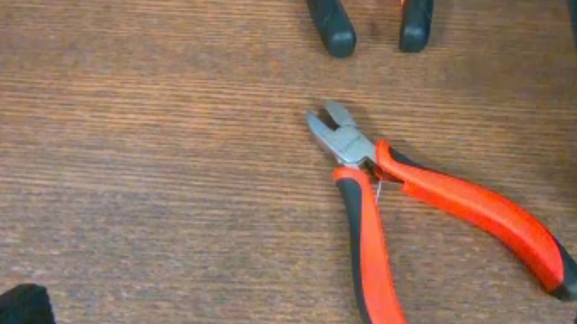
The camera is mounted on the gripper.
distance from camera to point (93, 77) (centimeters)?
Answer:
23.2 centimeters.
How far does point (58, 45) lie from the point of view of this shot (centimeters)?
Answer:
24.0 centimeters.
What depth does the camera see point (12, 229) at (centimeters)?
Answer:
20.6 centimeters.
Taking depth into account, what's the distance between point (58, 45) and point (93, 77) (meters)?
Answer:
0.025 meters.
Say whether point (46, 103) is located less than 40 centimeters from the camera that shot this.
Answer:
Yes.
